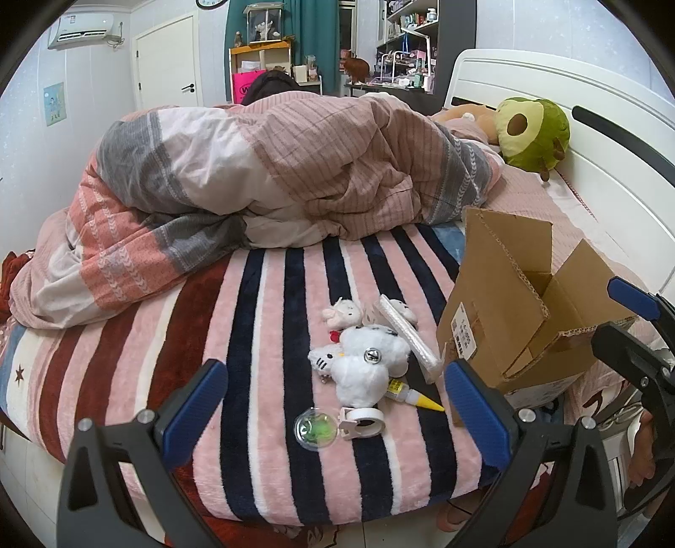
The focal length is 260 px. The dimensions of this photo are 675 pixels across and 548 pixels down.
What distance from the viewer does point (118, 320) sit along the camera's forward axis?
315mm

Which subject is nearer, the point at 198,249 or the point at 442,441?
the point at 442,441

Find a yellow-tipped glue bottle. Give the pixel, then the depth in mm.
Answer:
(416, 396), 252 mm

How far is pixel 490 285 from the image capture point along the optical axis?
19.3 cm

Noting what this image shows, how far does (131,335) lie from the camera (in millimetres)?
298

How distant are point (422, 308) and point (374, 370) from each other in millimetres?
164

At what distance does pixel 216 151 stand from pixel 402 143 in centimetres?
33.3

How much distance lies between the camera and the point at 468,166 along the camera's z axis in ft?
1.433

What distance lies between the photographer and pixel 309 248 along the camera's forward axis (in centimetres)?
47.0

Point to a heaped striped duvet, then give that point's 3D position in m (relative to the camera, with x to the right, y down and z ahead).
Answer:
(274, 168), at (-0.093, -0.176, 0.352)

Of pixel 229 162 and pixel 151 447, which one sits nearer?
pixel 151 447

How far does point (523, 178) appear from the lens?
1.735 ft

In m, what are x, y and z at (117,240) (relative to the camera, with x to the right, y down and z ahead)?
(-0.411, -0.084, 0.349)

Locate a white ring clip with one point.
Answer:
(363, 421)

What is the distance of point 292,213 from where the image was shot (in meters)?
0.447

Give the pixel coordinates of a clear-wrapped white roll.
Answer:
(407, 332)

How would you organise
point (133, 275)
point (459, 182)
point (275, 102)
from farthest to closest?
point (275, 102) → point (459, 182) → point (133, 275)

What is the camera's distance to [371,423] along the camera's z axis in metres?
0.233

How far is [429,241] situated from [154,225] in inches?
21.48

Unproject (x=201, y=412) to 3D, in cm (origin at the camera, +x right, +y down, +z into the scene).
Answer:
(-5.2, 4.9, 8.1)

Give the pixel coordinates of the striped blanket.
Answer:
(270, 337)

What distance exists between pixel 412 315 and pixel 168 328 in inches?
13.59
